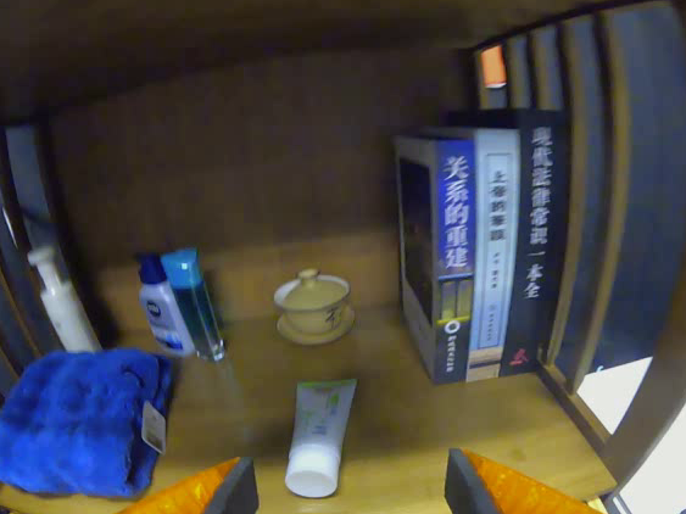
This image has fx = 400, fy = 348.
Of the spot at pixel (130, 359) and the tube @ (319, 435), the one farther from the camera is the spot at pixel (130, 359).
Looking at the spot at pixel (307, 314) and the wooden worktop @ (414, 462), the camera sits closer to the wooden worktop @ (414, 462).
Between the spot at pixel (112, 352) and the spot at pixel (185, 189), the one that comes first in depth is the spot at pixel (112, 352).
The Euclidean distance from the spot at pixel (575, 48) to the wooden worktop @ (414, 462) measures 38.4 cm.
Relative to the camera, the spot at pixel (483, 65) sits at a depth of 38.5 cm.
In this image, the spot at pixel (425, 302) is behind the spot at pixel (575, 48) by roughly 14.1 cm.
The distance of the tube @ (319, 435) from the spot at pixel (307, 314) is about 17.3 cm.
